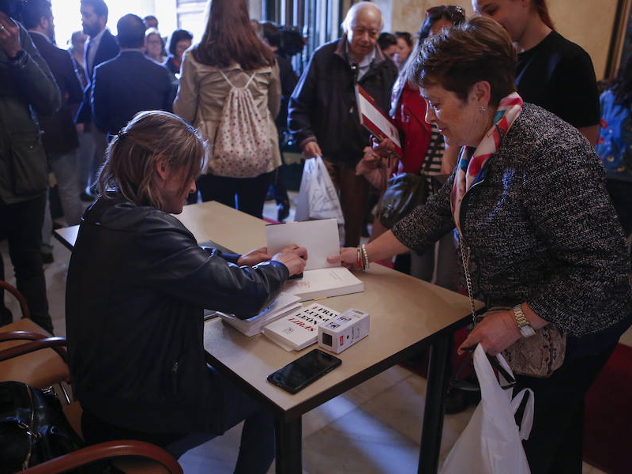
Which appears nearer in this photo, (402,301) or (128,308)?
(128,308)

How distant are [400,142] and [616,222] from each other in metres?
1.32

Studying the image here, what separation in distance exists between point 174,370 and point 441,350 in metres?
0.71

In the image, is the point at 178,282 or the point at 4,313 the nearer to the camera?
the point at 178,282

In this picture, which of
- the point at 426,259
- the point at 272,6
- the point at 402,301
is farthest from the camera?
the point at 272,6

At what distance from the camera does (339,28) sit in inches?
223

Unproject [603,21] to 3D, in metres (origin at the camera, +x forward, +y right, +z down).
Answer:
(4.18, 2.42, -1.81)

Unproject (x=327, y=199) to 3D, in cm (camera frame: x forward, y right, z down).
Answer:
(262, 6, -20)

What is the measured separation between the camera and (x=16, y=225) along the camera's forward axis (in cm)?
217

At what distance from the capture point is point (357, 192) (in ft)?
9.40

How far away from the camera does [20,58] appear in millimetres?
1931

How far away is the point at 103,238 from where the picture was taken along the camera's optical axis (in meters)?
1.05

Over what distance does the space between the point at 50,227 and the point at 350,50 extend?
2.52 meters

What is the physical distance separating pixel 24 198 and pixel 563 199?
2.06 metres

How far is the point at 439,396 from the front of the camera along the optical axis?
4.70 feet

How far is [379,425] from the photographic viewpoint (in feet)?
6.58

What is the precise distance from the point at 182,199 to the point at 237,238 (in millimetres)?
685

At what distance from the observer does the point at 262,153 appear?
2.55 metres

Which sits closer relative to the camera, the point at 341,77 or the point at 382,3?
the point at 341,77

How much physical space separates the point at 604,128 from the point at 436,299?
92.6 inches

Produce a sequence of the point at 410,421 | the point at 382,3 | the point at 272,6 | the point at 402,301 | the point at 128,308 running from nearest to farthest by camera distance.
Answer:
the point at 128,308 < the point at 402,301 < the point at 410,421 < the point at 382,3 < the point at 272,6

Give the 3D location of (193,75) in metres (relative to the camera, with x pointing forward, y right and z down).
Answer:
(2.40, -0.59, -0.79)

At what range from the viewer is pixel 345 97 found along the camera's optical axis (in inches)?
109
